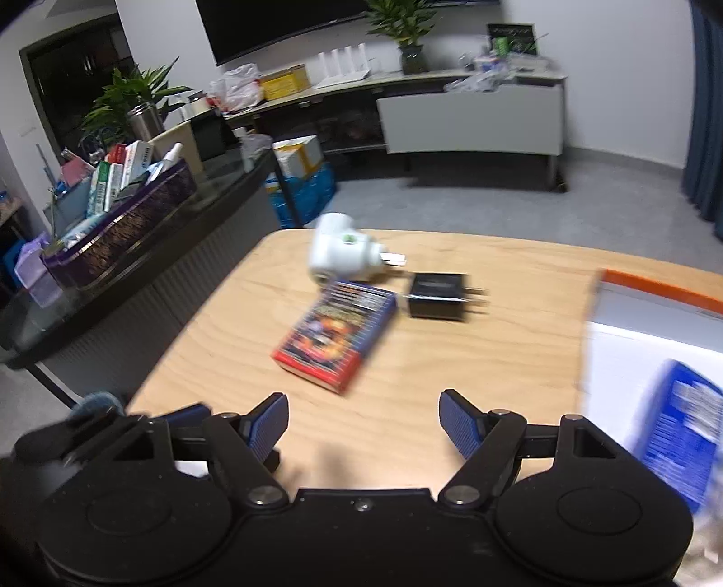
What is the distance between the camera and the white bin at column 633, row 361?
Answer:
181 mm
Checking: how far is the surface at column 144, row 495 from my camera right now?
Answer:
48 mm
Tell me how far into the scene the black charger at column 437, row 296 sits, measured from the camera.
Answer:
244 mm
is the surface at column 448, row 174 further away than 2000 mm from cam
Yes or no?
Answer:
no
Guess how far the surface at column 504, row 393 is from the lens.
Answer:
200 mm
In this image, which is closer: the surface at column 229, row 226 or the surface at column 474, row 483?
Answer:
the surface at column 474, row 483
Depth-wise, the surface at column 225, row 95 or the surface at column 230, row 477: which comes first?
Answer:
the surface at column 230, row 477
